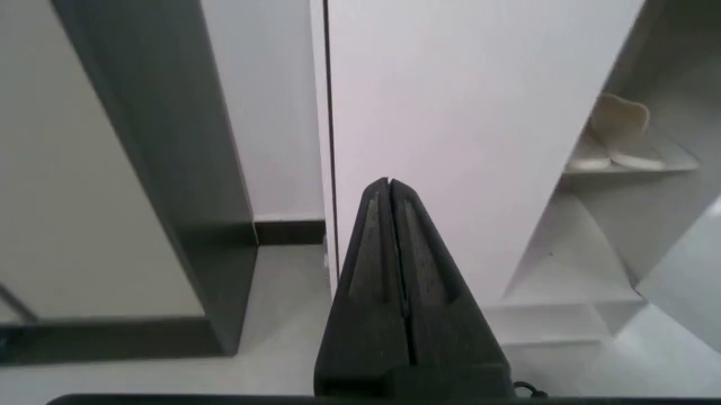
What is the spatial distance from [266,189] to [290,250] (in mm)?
171

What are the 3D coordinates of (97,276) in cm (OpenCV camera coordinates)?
(-36.5, 9.5, 52.0)

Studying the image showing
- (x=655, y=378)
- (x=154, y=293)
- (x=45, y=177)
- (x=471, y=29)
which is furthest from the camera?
(x=655, y=378)

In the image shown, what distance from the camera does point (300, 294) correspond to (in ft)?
2.70

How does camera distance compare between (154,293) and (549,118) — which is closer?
(549,118)

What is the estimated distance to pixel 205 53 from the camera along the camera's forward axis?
0.58m

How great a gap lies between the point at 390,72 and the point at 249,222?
22.91 inches

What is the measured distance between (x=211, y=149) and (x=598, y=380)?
32.04 inches

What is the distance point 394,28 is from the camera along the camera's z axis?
1.042ft

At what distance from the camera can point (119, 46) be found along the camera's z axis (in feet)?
1.20

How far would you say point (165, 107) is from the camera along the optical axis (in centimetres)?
45.4

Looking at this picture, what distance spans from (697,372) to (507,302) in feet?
1.36

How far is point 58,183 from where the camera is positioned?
40.8 centimetres

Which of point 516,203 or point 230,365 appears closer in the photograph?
point 516,203

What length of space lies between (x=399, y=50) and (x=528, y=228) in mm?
308

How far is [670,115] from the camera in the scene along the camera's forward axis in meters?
0.58

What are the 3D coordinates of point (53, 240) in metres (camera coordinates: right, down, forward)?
(-0.385, 0.040, 0.470)

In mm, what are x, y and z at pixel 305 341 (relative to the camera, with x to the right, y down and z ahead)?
(-102, 266, 741)

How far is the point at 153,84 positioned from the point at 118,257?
9.21 inches

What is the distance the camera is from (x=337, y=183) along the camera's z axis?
430 mm

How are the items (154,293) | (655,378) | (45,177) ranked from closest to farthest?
(45,177) < (154,293) < (655,378)

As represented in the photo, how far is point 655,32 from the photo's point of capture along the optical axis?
1.991ft

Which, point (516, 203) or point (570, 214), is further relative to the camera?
point (570, 214)
